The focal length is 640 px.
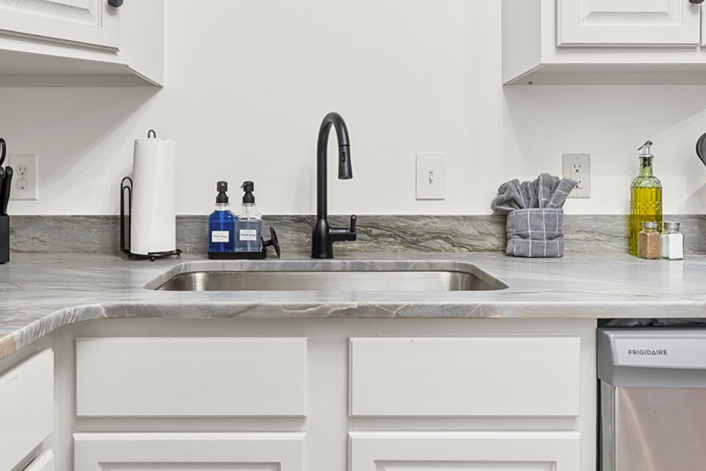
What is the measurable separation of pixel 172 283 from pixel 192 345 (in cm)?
49

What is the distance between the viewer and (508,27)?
5.63ft

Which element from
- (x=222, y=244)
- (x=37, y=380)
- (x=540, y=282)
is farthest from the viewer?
(x=222, y=244)

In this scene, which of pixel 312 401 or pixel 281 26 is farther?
pixel 281 26

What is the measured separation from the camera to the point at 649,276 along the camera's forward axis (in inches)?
54.4

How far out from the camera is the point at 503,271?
147cm

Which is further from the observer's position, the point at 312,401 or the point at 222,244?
the point at 222,244

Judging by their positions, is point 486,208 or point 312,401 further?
point 486,208

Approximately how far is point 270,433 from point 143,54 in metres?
0.99

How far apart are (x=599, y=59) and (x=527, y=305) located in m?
0.70

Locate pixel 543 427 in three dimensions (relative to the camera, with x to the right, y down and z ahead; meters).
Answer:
(0.33, 0.33, 1.16)

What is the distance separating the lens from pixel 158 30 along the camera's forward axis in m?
1.69

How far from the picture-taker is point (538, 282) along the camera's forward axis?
4.29ft

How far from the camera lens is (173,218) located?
163 cm

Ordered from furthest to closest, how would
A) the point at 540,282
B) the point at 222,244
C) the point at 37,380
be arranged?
the point at 222,244 > the point at 540,282 > the point at 37,380

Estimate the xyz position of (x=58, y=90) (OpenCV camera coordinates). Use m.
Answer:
(-0.81, -0.40, 1.73)

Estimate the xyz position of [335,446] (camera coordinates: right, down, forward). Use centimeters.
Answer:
(-3, 37, 116)

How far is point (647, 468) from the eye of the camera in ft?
3.71

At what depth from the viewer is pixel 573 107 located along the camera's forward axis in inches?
70.5

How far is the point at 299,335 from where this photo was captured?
1.14 meters

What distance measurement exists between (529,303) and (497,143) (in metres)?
0.78

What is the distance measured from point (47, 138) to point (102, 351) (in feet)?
2.92

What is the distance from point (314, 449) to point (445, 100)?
103 centimetres
